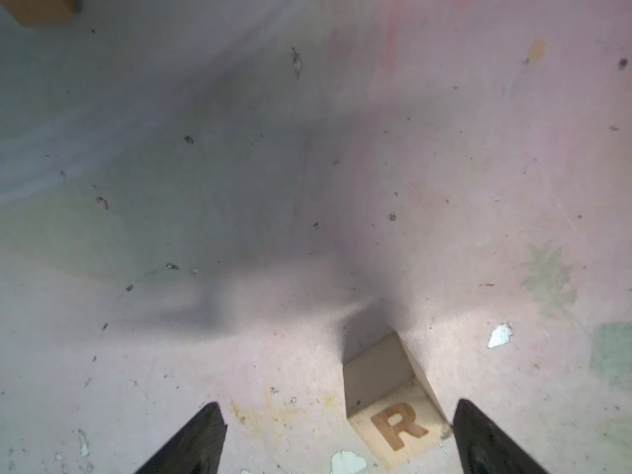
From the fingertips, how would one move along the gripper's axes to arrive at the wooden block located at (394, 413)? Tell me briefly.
Shift 0.8 inches to the right, 0.0 inches down and 0.1 inches back.
